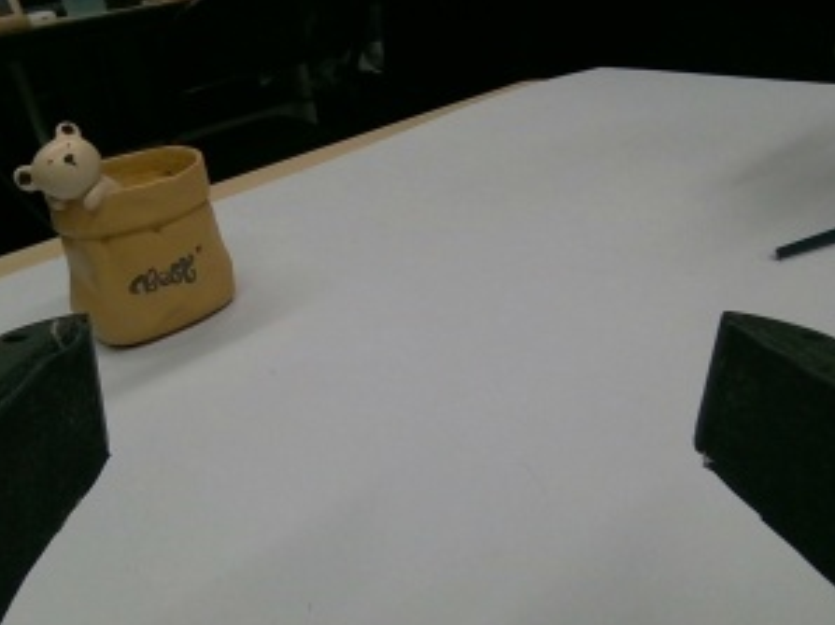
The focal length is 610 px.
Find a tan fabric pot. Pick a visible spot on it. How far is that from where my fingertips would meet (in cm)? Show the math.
Where the fingertips would meet: pixel (412, 344), depth ≈ 11.2 cm
Tan fabric pot: pixel (147, 250), depth ≈ 28.4 cm
Ahead = object depth - fingertip depth = 28.4 - 11.2 = 17.2 cm
Right of the fingertips ≈ -10.9 cm
Down from the fingertips ≈ -4.1 cm
Total distance = √(ahead² + right² + down²) = √(17.2² + (-10.9)² + (-4.1)²) = 20.8 cm
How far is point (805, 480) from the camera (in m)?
0.074
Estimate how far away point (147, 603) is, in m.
0.181
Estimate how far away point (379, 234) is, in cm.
38.0
